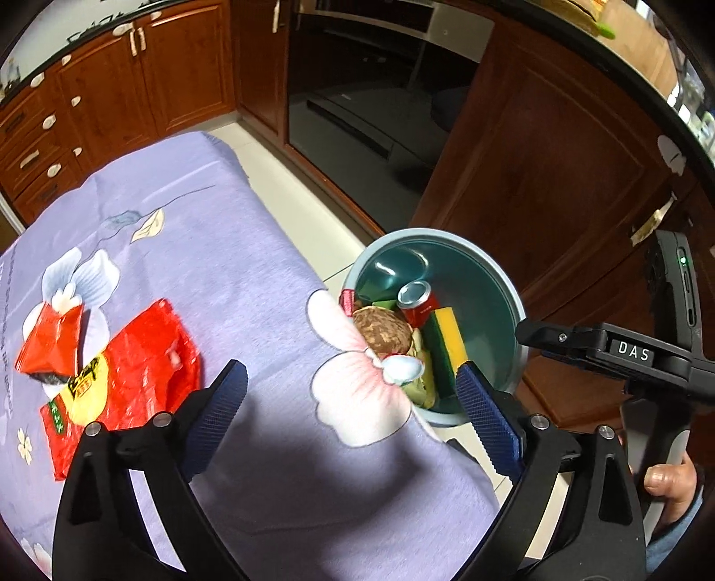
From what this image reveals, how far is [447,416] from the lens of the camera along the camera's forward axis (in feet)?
0.742

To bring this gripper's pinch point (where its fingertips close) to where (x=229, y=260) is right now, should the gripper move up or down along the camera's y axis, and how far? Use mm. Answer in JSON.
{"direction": "up", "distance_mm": 59}

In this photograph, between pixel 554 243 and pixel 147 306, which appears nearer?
pixel 147 306

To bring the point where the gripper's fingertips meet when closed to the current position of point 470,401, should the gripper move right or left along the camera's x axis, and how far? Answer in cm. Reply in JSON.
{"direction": "right", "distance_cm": 4.8}

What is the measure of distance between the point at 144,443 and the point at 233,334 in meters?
0.133

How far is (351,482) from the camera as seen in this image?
0.145m

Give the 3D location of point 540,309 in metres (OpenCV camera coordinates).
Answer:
(0.374, 0.039, 0.447)

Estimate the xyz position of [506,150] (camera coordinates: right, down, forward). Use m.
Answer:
(0.251, -0.224, 0.349)

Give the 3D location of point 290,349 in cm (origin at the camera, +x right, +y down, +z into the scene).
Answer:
(-4.2, 4.1, 18.4)

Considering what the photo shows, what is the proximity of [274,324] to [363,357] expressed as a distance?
0.068 m

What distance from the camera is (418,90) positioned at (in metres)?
0.405

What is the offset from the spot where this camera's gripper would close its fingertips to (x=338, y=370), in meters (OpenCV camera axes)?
(-0.008, 0.020, 0.051)

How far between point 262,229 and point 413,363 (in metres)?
0.235

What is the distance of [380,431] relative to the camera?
0.164m

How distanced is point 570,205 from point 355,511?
1.519 ft

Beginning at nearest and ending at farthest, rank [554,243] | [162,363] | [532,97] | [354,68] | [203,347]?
[162,363] → [203,347] → [532,97] → [554,243] → [354,68]

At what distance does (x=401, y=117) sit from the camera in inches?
18.76

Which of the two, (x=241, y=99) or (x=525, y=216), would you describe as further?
(x=241, y=99)

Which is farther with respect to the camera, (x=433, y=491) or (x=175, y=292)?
(x=175, y=292)

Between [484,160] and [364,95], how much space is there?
314 mm

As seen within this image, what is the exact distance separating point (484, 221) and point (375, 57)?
0.409 metres

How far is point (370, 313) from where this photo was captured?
0.419m

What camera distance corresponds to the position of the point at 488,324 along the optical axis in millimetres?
355

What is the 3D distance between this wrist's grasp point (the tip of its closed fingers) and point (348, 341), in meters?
0.063

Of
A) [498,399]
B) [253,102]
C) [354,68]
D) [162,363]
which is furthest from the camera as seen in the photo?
[253,102]

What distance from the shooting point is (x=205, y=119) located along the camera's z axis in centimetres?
100.6

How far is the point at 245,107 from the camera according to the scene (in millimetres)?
1003
